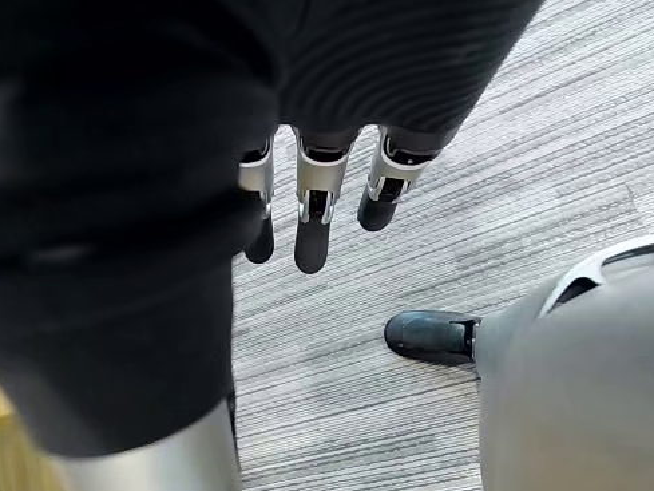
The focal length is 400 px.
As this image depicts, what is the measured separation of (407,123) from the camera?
8.6 cm

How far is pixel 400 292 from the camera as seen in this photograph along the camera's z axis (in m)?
0.57

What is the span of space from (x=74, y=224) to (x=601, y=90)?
2.223ft

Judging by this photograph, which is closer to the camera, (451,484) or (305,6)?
(305,6)

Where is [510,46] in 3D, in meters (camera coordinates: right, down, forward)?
(0.030, -0.033, 0.073)

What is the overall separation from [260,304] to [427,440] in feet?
1.00

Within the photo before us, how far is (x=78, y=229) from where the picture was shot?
41 millimetres

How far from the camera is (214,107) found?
4.4 centimetres

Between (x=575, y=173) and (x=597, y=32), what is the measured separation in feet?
0.63

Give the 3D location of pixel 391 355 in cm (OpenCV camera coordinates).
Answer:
(8.8, 15.3, 55.9)

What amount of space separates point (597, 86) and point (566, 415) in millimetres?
573

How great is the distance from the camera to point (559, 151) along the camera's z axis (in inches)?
22.26

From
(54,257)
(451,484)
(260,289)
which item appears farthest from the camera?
(260,289)

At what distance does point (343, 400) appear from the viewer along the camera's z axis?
1.849 feet

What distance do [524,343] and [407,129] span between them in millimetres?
123

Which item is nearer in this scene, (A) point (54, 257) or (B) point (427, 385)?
(A) point (54, 257)

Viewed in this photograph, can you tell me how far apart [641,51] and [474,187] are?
26.1 centimetres

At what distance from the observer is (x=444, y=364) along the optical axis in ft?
1.78

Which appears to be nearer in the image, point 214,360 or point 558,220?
point 214,360

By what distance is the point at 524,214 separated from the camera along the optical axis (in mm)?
558

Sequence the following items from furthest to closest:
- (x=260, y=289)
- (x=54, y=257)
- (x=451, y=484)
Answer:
(x=260, y=289) > (x=451, y=484) > (x=54, y=257)

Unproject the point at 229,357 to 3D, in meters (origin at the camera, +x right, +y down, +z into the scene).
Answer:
(-0.016, 0.019, 0.064)

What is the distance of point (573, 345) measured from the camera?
0.481ft
